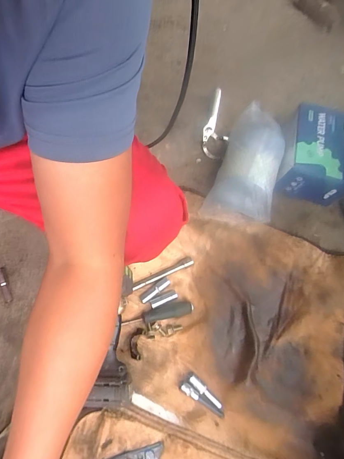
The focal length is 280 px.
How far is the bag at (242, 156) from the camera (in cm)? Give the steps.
Edge pixels: (256, 102), (232, 218)
Real size ≈ 29.3 cm
Apparent size = sqrt((256 - 232)^2 + (218 - 102)^2) = 118 px
Depth = focal length * real size / apparent size = 280 * 29.3 / 118 = 69.5 cm
